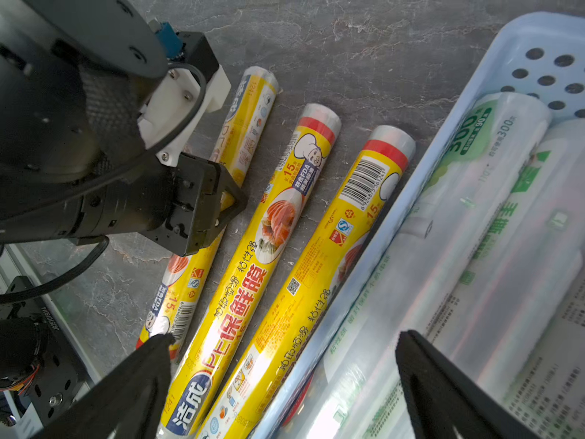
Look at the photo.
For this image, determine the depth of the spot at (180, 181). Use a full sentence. From the viewpoint of this photo, the spot at (180, 181) is 17.5 centimeters away.
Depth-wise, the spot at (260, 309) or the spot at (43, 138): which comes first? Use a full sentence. In the depth comparison of the spot at (260, 309) and the spot at (43, 138), the closer one is the spot at (43, 138).
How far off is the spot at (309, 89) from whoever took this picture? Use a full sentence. The camera sees the spot at (309, 89) at a depth of 28.2 centimeters.
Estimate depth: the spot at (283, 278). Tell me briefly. The depth of the spot at (283, 278) is 24.7 centimeters.
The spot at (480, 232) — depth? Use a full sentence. Measured from the camera, the spot at (480, 232) is 17.4 centimeters away.
